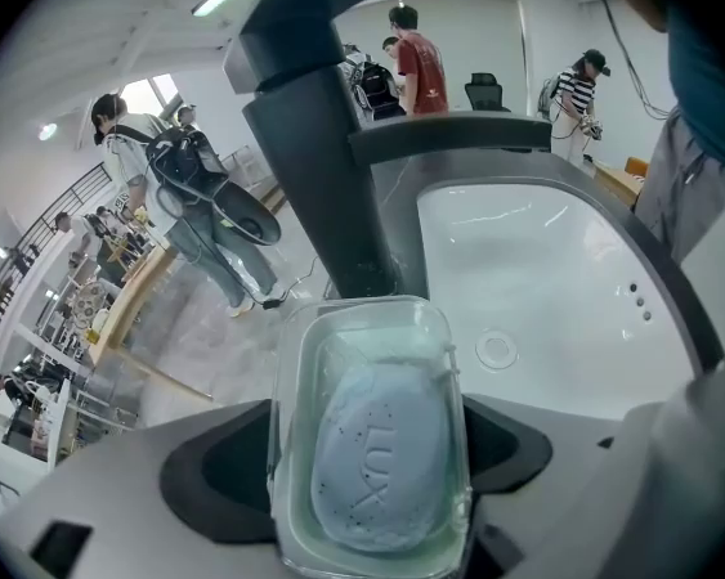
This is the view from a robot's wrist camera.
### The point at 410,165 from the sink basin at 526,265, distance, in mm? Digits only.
301

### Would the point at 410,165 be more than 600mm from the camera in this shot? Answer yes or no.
No.

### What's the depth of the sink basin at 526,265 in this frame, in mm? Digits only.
285

